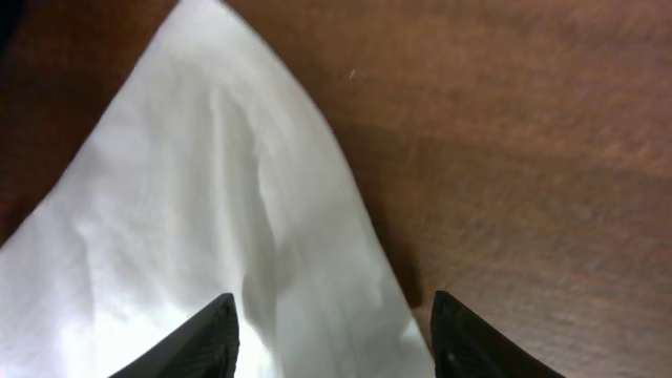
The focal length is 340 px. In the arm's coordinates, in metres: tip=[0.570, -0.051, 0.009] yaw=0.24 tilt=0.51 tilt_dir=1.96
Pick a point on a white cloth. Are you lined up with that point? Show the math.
White cloth: at (202, 206)
Going straight down, the gripper lands at: (336, 302)
Gap right in the image ≈ -0.043 m
Gap up in the image ≈ 0.029 m
Image right, in the arm's axes = (cos(yaw), sin(yaw)) = (cos(0.24), sin(0.24)) = (0.971, 0.238)
Image up, in the arm's axes = (-sin(yaw), cos(yaw)) = (-0.238, 0.971)
Move = gap right × image right + gap up × image up = -0.043 × (0.971, 0.238) + 0.029 × (-0.238, 0.971) = (-0.049, 0.018) m
Target = tip + move = (0.570, -0.051) + (-0.049, 0.018) = (0.521, -0.033) m
Length of the move = √((-0.049)² + 0.018²) = 0.052 m
Lined up (within 0.02 m)? 0.052 ≥ 0.02, so no
